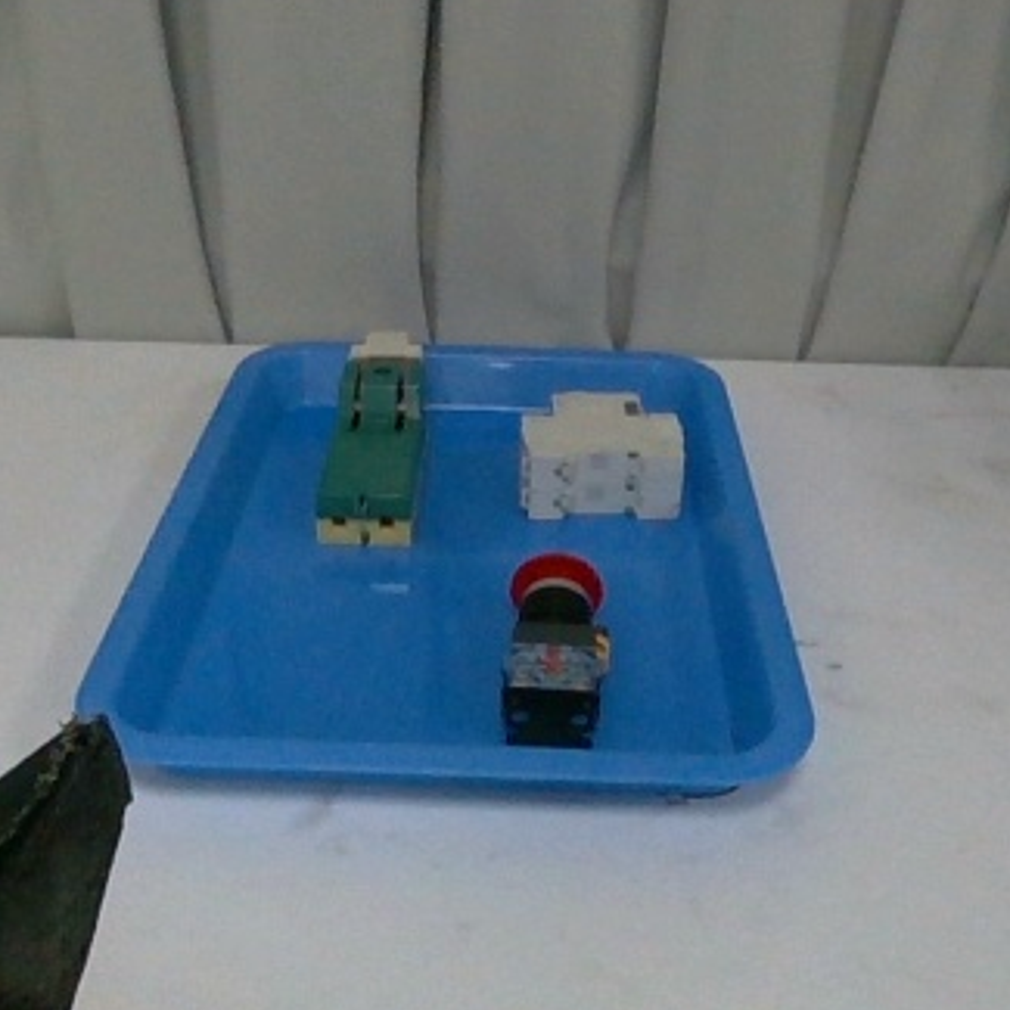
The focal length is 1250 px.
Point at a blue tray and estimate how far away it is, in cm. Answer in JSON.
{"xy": [268, 651], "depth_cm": 51.6}
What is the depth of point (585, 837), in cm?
43.4
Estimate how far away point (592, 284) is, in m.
0.722
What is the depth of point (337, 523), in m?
0.576
